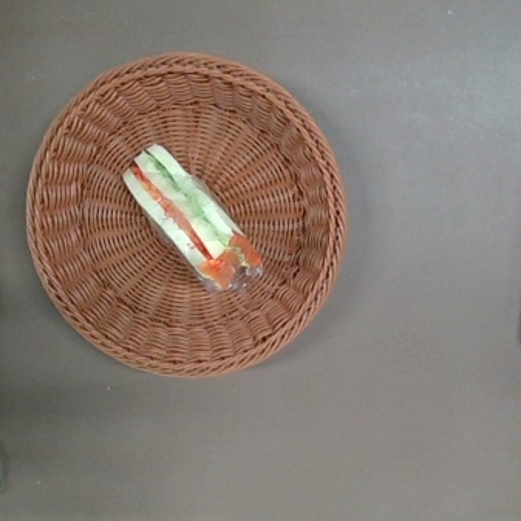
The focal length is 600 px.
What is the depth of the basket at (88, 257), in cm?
54.9
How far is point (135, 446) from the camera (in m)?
0.652
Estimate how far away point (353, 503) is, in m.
0.670
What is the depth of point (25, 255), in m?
0.608
